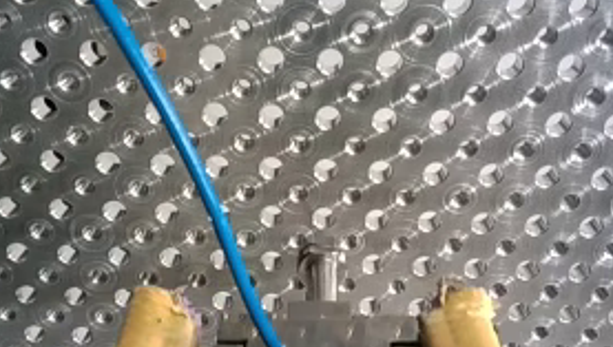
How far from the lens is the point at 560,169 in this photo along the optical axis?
241 millimetres

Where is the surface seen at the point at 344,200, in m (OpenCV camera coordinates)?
(0.014, 0.010, 0.248)

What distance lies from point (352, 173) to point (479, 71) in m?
0.056

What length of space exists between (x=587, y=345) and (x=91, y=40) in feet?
0.740

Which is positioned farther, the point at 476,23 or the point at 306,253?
the point at 306,253

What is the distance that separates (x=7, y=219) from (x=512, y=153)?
7.49 inches

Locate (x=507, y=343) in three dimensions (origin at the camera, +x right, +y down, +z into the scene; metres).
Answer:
(0.084, 0.071, 0.275)

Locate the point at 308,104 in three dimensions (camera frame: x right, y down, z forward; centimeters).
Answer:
(0.1, -2.4, 23.3)

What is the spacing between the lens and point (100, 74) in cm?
23.1

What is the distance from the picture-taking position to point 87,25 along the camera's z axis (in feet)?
0.735

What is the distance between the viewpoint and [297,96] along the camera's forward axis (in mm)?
232

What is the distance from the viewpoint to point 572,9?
21.8 centimetres

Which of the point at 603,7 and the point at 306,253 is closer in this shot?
the point at 603,7

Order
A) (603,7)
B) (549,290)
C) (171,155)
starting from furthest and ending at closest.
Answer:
(549,290), (171,155), (603,7)

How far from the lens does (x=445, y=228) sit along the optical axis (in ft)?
0.827

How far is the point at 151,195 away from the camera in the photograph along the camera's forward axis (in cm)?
24.9

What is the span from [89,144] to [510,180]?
0.501 ft

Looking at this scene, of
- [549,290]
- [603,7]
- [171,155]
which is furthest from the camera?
[549,290]

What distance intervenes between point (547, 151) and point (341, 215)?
0.252 feet

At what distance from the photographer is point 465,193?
0.807 ft

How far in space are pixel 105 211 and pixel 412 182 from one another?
4.58 inches

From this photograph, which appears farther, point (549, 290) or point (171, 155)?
point (549, 290)

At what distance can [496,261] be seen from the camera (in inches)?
10.14
